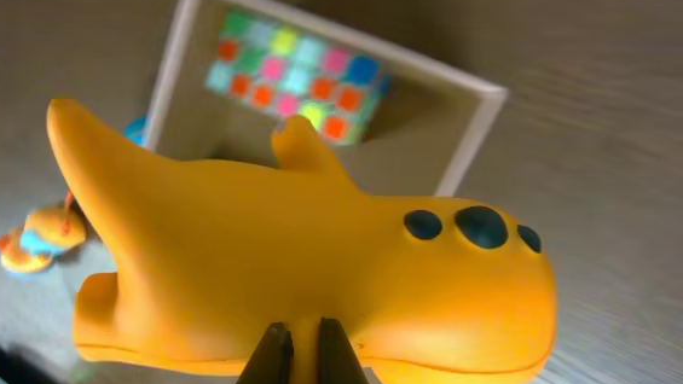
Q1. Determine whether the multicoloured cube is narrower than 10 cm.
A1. yes

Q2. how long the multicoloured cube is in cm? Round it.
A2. The length of the multicoloured cube is about 12 cm.

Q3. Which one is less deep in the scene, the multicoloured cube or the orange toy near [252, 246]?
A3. Of the multicoloured cube and the orange toy near [252, 246], the one in front from the camera's view is the orange toy.

